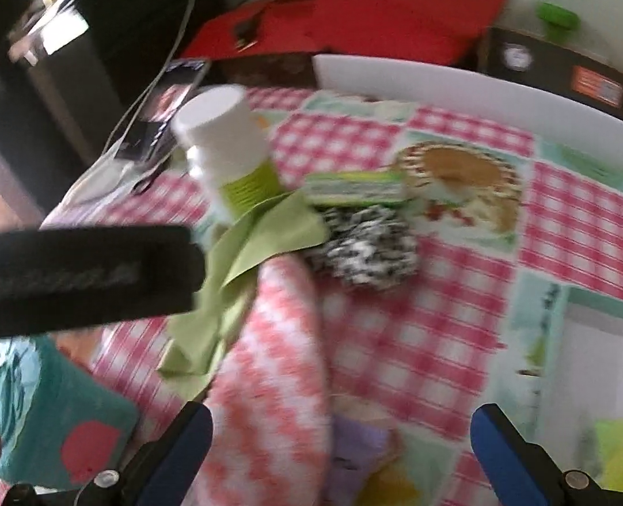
Input: Say the depth of pixel (468,156).
Output: 11.2 inches.
Input: How far from the camera would you say pixel (299,309) is?
Output: 6.7 inches.
Input: Estimate the distance between the camera and pixel (460,374).
Output: 6.8 inches.
Input: What's the distance from my viewpoint to pixel (480,299)?
Output: 7.9 inches.
Input: Which is farther away in this picture, pixel (399,183) or pixel (284,112)?
Output: Pixel (284,112).
Input: how far is it pixel (299,309) to pixel (399,183)
Output: 4.2 inches.
